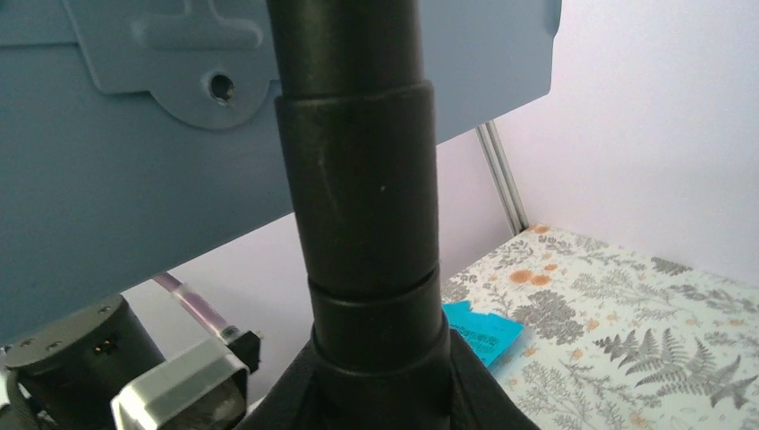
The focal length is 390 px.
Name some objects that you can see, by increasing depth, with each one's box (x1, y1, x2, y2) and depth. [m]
gray metal panel: [65, 0, 278, 130], 0.061 m
gray metal panel: [0, 0, 560, 340], 0.062 m
blue plastic packet: [445, 303, 523, 366], 0.583 m

